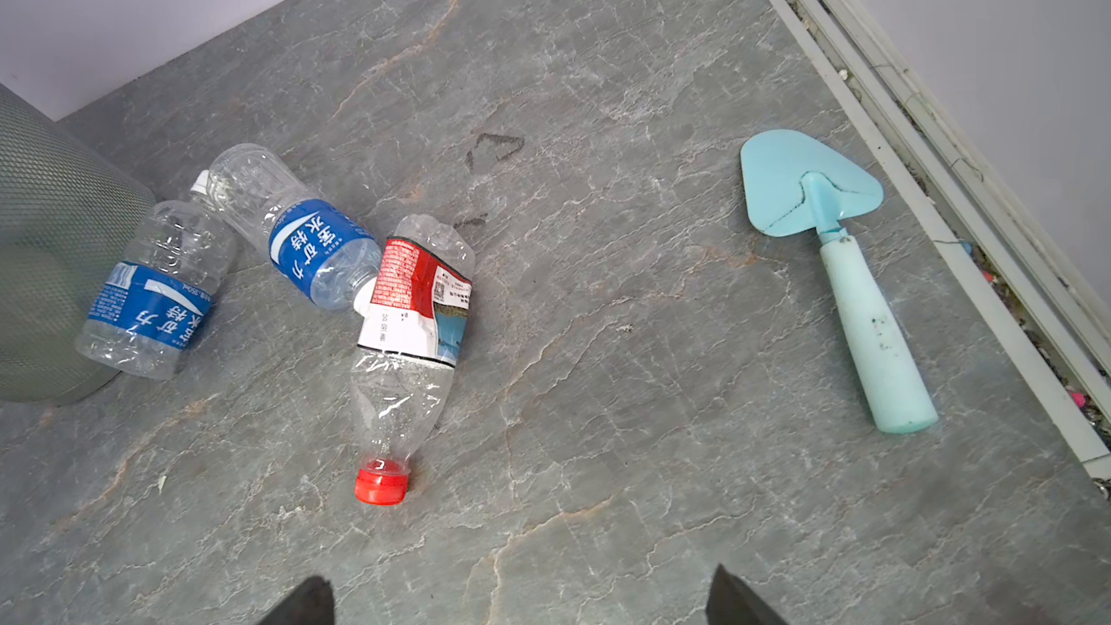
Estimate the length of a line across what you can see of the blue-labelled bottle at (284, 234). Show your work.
Actual size: about 5.5 cm
Edge pixels: (265, 257), (319, 196)
Apparent size = sqrt((319 - 265)^2 + (257 - 196)^2) = 81 px
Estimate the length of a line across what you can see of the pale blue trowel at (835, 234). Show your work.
Actual size: about 16.5 cm
Edge pixels: (771, 130), (915, 363)
Apparent size = sqrt((915 - 771)^2 + (363 - 130)^2) = 274 px
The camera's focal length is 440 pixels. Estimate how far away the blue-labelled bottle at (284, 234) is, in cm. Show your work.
Distance = focal length * actual size / apparent size = 440 * 5.5 / 81 = 29.9 cm
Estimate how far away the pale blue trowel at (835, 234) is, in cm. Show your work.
Distance = focal length * actual size / apparent size = 440 * 16.5 / 274 = 26.5 cm
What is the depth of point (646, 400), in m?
0.28
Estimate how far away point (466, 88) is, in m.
0.39
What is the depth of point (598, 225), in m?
0.32
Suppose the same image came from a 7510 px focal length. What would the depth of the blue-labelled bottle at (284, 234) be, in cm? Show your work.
Distance = focal length * actual size / apparent size = 7510 * 5.5 / 81 = 509.9 cm
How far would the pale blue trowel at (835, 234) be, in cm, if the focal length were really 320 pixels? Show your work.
Distance = focal length * actual size / apparent size = 320 * 16.5 / 274 = 19.3 cm
